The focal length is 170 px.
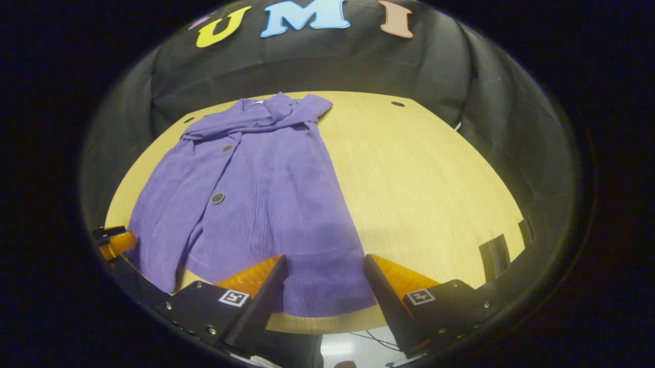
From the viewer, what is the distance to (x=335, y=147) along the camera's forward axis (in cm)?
27.4

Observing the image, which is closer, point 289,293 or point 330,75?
point 289,293

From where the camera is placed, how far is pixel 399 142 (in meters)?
0.293

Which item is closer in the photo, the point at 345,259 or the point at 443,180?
the point at 345,259

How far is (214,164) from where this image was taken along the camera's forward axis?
0.741ft

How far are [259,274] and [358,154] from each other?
0.234 meters

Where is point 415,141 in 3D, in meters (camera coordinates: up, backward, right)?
(0.112, -0.302, 0.185)

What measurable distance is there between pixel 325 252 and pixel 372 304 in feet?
0.244

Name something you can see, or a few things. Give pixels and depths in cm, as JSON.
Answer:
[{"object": "garment", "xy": [256, 189], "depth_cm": 19.6}, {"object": "table", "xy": [424, 179], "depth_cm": 22.6}]

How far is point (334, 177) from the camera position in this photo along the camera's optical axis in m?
0.213

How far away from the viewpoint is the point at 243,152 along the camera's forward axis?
0.804 feet

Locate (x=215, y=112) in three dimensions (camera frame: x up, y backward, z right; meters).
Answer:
(0.361, -0.493, -0.474)

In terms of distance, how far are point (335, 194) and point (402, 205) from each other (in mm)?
89

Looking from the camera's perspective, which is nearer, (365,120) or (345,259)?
(345,259)

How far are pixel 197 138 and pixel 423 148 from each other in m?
0.487

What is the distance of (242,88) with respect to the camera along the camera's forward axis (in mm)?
517

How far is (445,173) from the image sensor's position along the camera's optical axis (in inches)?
9.38

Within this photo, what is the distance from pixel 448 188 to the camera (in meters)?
0.213
